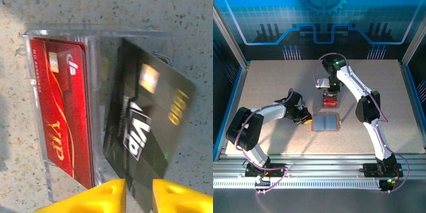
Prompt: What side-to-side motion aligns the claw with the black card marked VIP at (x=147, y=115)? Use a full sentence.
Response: Relative to the jaws, the side-to-side position of the black card marked VIP at (x=147, y=115) is 0.4 centimetres to the right.

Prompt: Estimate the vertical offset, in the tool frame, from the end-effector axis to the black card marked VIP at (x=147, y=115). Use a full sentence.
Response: The TCP, moving up or down in the tool frame to center on the black card marked VIP at (x=147, y=115), needs to go 1.9 centimetres up.

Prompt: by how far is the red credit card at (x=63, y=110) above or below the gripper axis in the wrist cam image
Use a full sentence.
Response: In the gripper's frame, the red credit card at (x=63, y=110)'s up/down displacement from the approach line is 1.2 centimetres up.

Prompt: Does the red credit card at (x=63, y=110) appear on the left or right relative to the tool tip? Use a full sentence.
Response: The lateral correction needed for the red credit card at (x=63, y=110) is to the left.

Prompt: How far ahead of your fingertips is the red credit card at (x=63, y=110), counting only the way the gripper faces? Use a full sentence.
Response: The forward distance from the fingertips along the gripper's pointing direction to the red credit card at (x=63, y=110) is 4.8 centimetres.

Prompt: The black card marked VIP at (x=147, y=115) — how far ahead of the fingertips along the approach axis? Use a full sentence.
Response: Only counting the approach direction, the black card marked VIP at (x=147, y=115) is forward of the fingertip plane by 3.0 centimetres.

